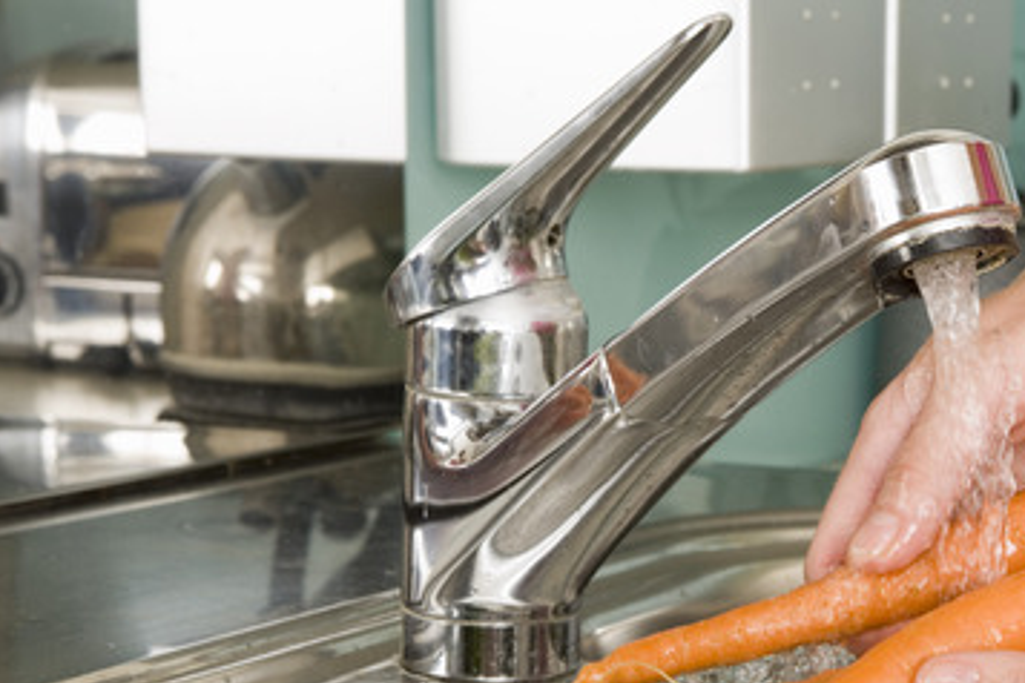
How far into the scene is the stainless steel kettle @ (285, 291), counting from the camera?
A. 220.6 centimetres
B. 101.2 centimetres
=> A. 220.6 centimetres
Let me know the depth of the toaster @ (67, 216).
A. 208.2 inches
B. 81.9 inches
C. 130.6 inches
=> B. 81.9 inches
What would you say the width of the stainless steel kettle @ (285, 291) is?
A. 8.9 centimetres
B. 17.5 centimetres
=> B. 17.5 centimetres
